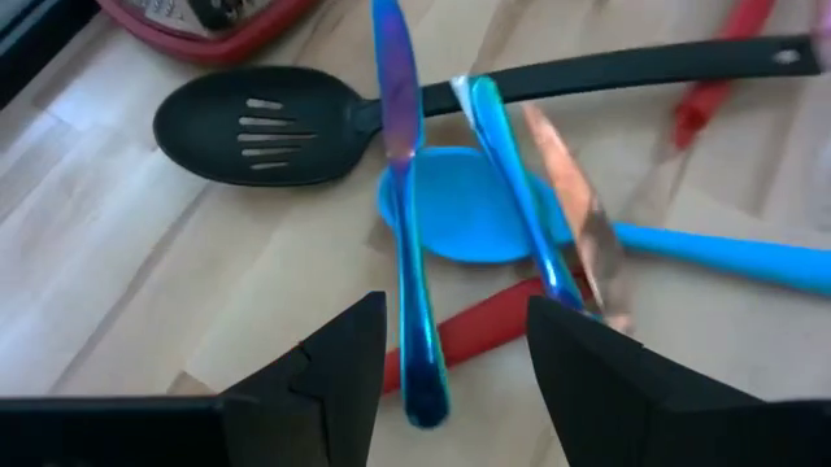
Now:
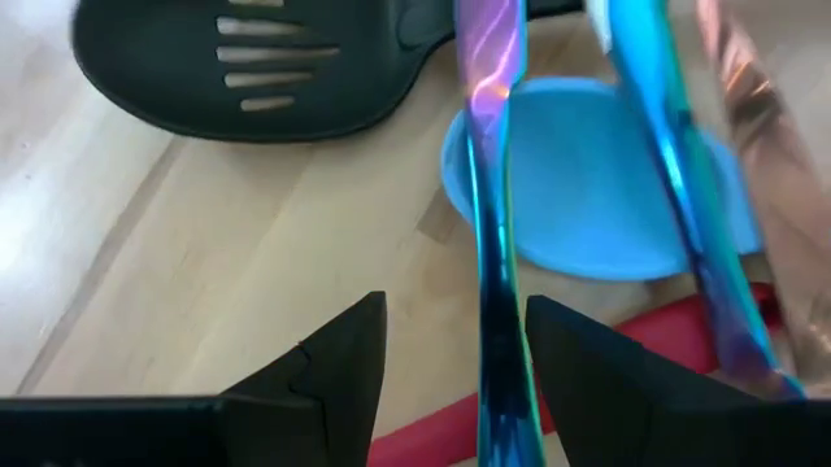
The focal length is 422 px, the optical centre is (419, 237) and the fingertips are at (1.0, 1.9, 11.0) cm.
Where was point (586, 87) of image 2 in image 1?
[463, 152]
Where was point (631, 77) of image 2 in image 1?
[489, 145]
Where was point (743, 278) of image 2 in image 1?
[562, 258]
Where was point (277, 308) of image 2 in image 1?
[269, 299]
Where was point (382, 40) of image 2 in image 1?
[343, 129]
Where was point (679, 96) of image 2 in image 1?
[517, 155]
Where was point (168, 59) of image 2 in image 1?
[210, 133]
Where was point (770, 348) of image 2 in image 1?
[581, 300]
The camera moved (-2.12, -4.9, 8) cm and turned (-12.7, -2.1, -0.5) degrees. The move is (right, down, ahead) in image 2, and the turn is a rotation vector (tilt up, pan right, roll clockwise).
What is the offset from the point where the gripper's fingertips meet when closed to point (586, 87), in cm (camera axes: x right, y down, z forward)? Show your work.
In image 1: (463, 152)
Lens distortion: small
With the camera's turn undone = (463, 152) rotated by (12.7, 2.1, 0.5) degrees = (484, 48)
Shift in x = 484 - 586 = -102 px
Pixels from centre = 484 - 419 = 65 px
Depth = (focal length · move right - pixels from centre · move ahead) / shift = (422 · (-2.12) - 65 · 8) / (-102) = (-894.64 - 520) / (-102) = -1414.64 / (-102) = 13.9 cm
Right of the camera = (x - centre x) · depth / focal length = (586 - 419) · 13.9 / 422 = 5.5 cm
Down from the camera = (y - centre y) · depth / focal length = (87 - 237) · 13.9 / 422 = -4.9 cm
Offset = (right, down, depth) - fingertips = (5.5, -4.9, 13.9) - (1.0, 1.9, 11.0) = (4.5, -6.8, 2.9) cm
Between the fingers? no
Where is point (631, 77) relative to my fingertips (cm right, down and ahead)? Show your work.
In image 1: (489, 145)
Lens distortion: small
With the camera's turn undone = (489, 145) rotated by (12.7, 2.1, 0.5) degrees = (513, 40)
Shift in x = 513 - 631 = -118 px
Pixels from centre = 513 - 419 = 94 px
Depth = (focal length · move right - pixels from centre · move ahead) / shift = (422 · (-2.12) - 94 · 8) / (-118) = (-894.64 - 752) / (-118) = -1646.64 / (-118) = 14.0 cm
Right of the camera = (x - centre x) · depth / focal length = (631 - 419) · 14.0 / 422 = 7.0 cm
Down from the camera = (y - centre y) · depth / focal length = (77 - 237) · 14.0 / 422 = -5.3 cm
Offset = (right, down, depth) - fingertips = (7.0, -5.3, 14.0) - (1.0, 1.9, 11.0) = (6.0, -7.2, 3.0) cm
Between the fingers? no
